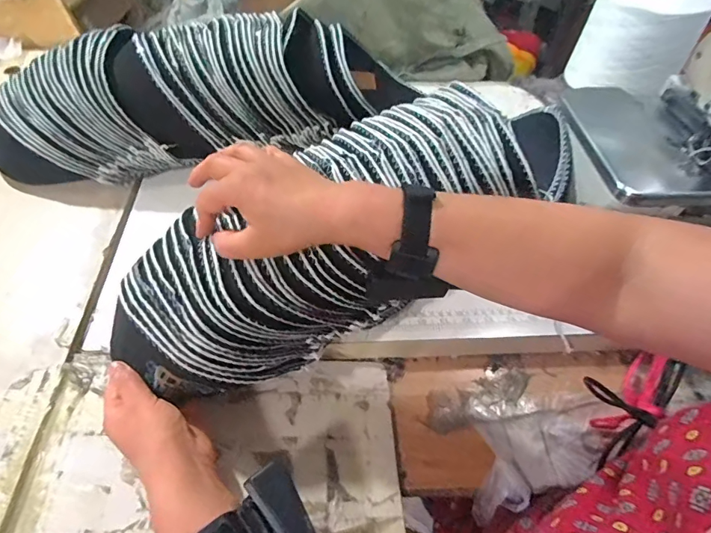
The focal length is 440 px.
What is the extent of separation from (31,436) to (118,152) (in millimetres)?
347

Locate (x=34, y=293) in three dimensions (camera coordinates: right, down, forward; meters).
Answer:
(-0.370, 0.031, 0.501)

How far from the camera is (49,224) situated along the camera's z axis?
56.4 cm

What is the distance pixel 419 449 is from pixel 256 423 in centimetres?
16.7

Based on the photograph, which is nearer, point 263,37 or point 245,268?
point 245,268

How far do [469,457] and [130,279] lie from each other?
37.0 cm

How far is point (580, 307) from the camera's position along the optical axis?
327 millimetres

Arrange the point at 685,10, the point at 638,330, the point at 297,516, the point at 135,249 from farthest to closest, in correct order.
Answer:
the point at 685,10
the point at 135,249
the point at 297,516
the point at 638,330

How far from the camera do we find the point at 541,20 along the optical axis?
2.44 metres

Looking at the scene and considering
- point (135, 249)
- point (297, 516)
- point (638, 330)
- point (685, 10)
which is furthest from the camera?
point (685, 10)

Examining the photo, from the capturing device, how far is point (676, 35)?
25.37 inches

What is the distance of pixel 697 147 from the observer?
51.0cm

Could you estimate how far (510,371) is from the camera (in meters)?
0.50

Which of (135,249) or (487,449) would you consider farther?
(135,249)

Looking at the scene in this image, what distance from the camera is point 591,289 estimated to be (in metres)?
0.32

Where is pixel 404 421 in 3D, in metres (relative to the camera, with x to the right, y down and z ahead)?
(0.051, 0.163, 0.462)

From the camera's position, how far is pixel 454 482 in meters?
0.43

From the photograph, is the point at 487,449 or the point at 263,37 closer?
the point at 487,449

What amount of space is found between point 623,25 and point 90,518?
35.37 inches

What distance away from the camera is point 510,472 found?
1.404 feet

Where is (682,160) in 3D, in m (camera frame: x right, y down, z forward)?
(0.374, -0.122, 0.509)

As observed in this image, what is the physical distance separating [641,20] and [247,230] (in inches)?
26.26

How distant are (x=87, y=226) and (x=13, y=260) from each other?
0.09 metres
